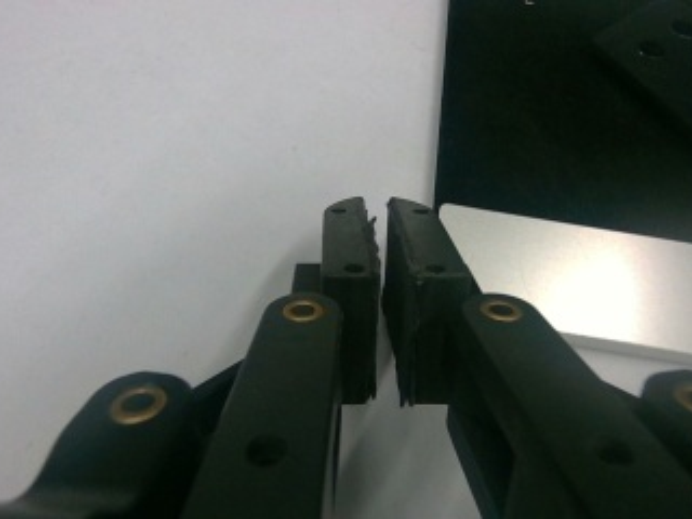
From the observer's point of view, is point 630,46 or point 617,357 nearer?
point 617,357

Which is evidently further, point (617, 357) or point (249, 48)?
point (249, 48)

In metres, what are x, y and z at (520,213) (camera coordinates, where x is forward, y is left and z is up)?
(0.116, -0.043, 0.011)

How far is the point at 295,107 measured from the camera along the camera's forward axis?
5.36 inches

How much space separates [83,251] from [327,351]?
0.257ft

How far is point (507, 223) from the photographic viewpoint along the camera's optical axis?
0.369 feet

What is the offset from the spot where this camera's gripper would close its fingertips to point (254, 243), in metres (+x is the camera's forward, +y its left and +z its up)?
(0.007, 0.027, -0.001)

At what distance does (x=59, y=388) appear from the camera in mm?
96

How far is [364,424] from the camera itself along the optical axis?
97 mm

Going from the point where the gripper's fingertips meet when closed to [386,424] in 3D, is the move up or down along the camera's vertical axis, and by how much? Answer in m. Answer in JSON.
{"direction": "down", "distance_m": 0.039}

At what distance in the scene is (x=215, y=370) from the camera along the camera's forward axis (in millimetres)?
100

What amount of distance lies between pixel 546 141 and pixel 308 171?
6.9 cm

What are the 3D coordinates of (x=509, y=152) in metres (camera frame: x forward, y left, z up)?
(0.132, -0.046, 0.030)

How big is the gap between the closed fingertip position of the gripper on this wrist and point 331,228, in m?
0.02

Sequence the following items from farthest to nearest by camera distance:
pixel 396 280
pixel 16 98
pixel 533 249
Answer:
pixel 16 98 → pixel 533 249 → pixel 396 280

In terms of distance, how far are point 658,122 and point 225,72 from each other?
0.13m

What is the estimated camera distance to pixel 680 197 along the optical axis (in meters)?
0.12

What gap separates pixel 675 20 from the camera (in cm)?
15.1

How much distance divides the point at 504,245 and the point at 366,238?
39 millimetres

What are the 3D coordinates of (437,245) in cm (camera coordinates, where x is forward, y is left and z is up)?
(8.6, -1.7, 0.3)

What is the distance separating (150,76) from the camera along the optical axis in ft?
0.45

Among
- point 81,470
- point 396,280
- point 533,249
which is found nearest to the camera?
point 81,470

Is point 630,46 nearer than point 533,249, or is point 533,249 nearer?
point 533,249

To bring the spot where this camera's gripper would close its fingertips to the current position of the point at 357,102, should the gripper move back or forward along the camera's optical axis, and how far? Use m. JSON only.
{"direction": "forward", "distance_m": 0.030}

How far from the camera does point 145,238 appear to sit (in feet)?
0.37

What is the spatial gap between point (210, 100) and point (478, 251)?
87 mm

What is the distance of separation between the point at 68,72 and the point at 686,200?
175mm
